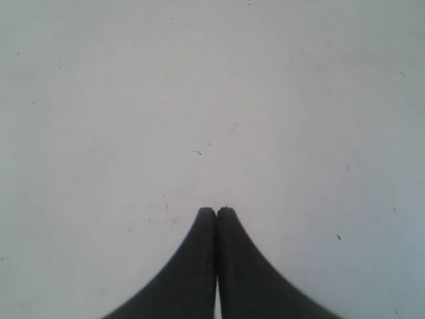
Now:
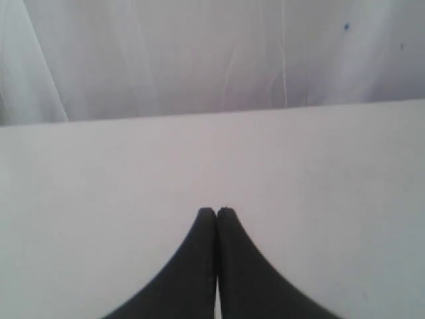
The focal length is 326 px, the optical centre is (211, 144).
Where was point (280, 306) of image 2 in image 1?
on the gripper
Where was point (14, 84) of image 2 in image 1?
out of view
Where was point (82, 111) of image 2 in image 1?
out of view
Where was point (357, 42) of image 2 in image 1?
out of view
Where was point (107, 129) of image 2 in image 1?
out of view
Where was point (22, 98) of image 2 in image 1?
out of view
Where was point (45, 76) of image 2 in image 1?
out of view
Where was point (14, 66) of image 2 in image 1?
out of view
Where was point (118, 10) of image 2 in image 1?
out of view
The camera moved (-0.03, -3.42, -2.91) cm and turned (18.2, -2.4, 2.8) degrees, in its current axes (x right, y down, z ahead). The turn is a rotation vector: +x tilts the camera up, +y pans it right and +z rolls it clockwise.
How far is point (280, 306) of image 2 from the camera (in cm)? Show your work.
Match in image 1: it moves with the camera, so can't triangulate
Estimated depth ~ 6.3 cm
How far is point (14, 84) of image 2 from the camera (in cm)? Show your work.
Match in image 1: out of view, so can't triangulate
Estimated depth ~ 62.1 cm
